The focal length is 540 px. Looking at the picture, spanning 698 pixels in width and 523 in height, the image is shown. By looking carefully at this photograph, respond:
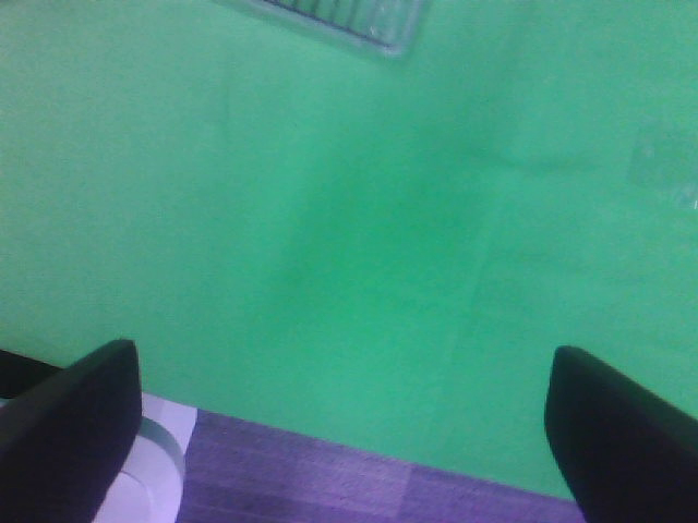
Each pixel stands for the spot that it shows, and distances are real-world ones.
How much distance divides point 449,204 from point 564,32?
13.0 centimetres

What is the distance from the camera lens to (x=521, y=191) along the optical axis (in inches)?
13.87

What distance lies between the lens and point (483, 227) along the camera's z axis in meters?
0.350

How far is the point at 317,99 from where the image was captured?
32.3cm

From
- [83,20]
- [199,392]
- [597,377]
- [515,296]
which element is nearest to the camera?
[597,377]

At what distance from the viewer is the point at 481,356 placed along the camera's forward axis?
0.361m

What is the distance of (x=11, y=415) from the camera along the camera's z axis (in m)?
0.084

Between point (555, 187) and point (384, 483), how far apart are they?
0.738 ft

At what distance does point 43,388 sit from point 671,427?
0.101 m

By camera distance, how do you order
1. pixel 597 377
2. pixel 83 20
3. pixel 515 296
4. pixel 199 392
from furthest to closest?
pixel 515 296 → pixel 199 392 → pixel 83 20 → pixel 597 377

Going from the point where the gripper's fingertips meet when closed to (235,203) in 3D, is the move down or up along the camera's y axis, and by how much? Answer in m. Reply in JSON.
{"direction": "up", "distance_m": 0.055}

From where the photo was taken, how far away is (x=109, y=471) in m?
0.106

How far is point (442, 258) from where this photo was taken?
34.8 cm

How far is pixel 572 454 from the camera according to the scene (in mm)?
112

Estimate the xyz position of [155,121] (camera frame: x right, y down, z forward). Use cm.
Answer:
(-10.9, -6.8, 30.9)

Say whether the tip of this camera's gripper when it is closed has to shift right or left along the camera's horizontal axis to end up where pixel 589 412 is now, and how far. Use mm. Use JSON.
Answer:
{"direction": "right", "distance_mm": 45}

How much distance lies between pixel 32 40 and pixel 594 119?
335 millimetres

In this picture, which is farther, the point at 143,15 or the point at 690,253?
the point at 690,253

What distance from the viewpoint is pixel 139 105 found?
0.306 meters

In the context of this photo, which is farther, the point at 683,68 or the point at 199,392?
the point at 683,68

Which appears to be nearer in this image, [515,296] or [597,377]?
[597,377]

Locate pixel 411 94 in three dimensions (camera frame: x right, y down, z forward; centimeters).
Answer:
(3.8, -9.0, 33.3)

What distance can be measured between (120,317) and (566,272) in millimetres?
282

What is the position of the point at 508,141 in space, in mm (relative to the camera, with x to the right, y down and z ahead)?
(101, -64, 347)

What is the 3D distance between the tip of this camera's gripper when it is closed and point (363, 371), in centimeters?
23.4

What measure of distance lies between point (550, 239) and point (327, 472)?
211 mm

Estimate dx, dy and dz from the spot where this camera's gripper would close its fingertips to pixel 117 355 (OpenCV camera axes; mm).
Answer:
(-45, -9, -14)
